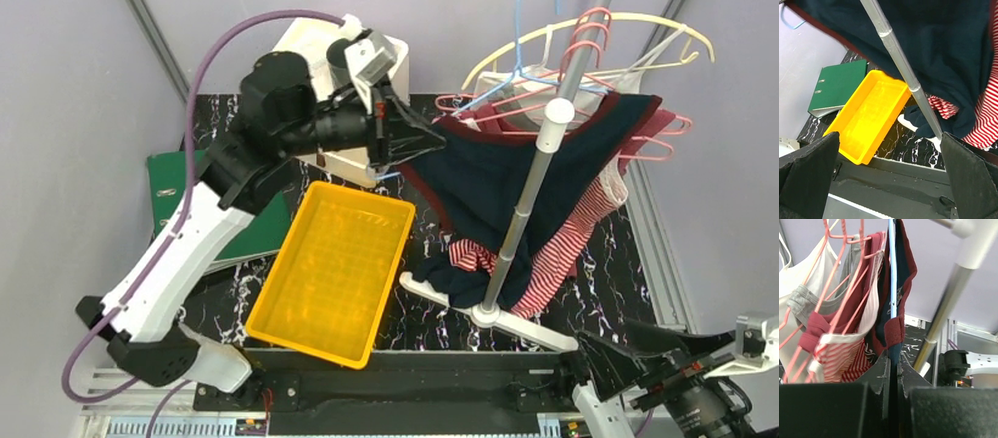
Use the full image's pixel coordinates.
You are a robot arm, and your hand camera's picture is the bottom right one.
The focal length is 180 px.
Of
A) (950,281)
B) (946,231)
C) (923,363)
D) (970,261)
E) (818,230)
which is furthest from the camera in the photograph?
(818,230)

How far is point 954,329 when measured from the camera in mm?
824

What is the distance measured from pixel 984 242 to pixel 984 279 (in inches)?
23.81

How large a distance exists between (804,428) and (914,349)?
710 millimetres

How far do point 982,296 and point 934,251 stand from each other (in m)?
0.28

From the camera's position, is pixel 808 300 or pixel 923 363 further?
pixel 923 363

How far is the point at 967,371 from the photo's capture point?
537 mm

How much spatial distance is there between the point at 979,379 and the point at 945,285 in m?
0.40

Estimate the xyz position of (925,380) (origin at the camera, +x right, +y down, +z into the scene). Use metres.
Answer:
(0.017, 0.024, 0.082)

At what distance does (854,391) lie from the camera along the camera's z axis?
0.04m

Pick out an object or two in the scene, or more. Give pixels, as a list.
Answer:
- blue hanger (891, 273)

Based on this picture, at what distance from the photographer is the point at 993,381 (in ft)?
2.23

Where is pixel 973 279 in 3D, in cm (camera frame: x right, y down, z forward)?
(33.1, -19.4, 67.7)

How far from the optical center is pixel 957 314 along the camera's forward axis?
82.8 centimetres

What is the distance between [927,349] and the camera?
0.954ft

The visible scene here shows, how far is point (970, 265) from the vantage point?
170 millimetres

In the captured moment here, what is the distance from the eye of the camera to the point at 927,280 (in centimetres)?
73.1
